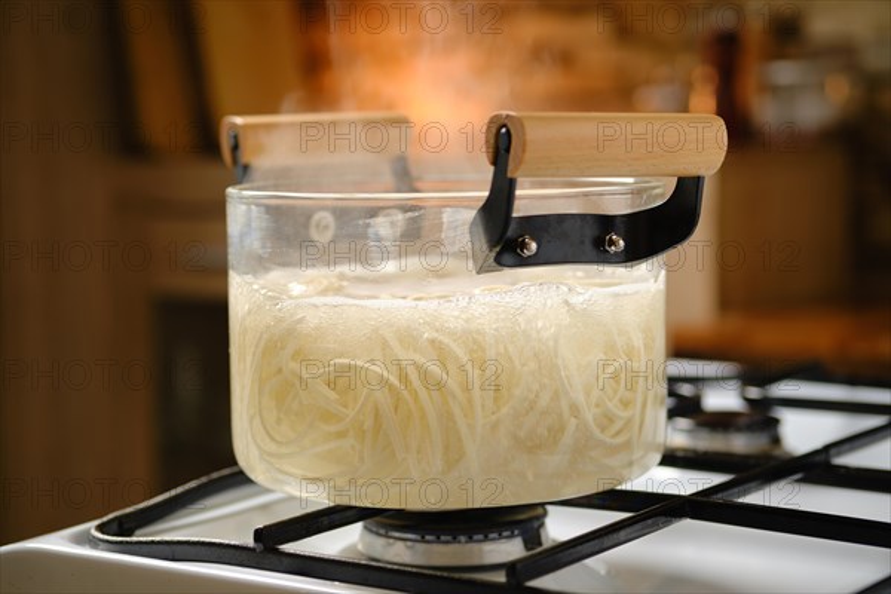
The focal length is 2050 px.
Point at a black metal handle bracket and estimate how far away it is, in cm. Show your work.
Position in the image: (575, 227)
Edges: (471, 227), (694, 227)
Size in pixels = 694 - 471 = 223 px
True size: about 8.5 cm
Distance = focal length * true size / size in pixels = 2050 * 8.5 / 223 = 78.1 cm
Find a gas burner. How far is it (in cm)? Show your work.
Position in the image: (455, 536)
Edges: (358, 544), (545, 530)
Size in pixels = sqrt((545 - 358)^2 + (544 - 530)^2) = 188 px
True size: about 7.5 cm
Distance = focal length * true size / size in pixels = 2050 * 7.5 / 188 = 81.8 cm
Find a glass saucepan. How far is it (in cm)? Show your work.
Position in the image: (443, 328)
Edges: (233, 324), (661, 333)
Size in pixels = sqrt((661 - 233)^2 + (333 - 324)^2) = 428 px
True size: about 16.7 cm
Distance = focal length * true size / size in pixels = 2050 * 16.7 / 428 = 80.0 cm
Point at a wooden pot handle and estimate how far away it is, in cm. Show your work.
Position in the image: (611, 144)
Edges: (486, 141), (726, 144)
Size in pixels = sqrt((726 - 486)^2 + (144 - 141)^2) = 240 px
True size: about 9.1 cm
Distance = focal length * true size / size in pixels = 2050 * 9.1 / 240 = 77.7 cm
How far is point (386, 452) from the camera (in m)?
0.796
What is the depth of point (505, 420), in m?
0.793
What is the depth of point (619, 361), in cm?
82.1
